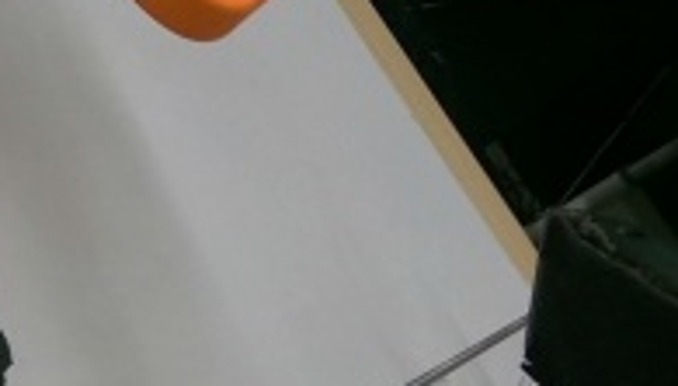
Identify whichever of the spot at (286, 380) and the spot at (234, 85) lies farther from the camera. the spot at (234, 85)
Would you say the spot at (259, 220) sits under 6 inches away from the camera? no
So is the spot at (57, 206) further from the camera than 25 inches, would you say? no
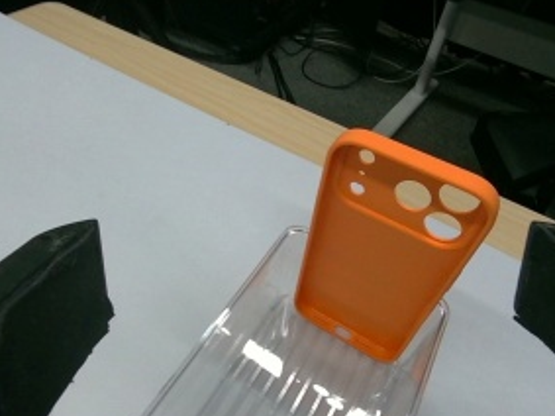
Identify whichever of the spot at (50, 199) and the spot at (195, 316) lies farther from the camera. the spot at (50, 199)
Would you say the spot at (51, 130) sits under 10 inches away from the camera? no
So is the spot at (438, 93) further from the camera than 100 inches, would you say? no
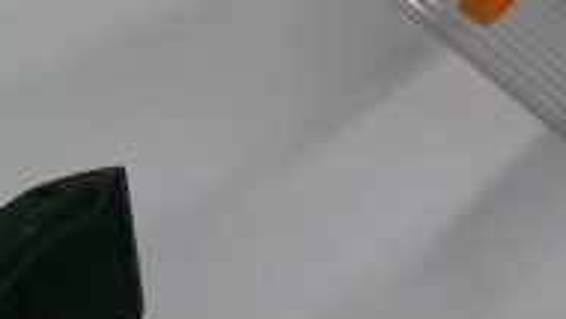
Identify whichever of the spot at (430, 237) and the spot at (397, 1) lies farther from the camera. the spot at (397, 1)
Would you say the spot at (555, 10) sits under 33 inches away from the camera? yes
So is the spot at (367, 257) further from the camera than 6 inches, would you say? yes
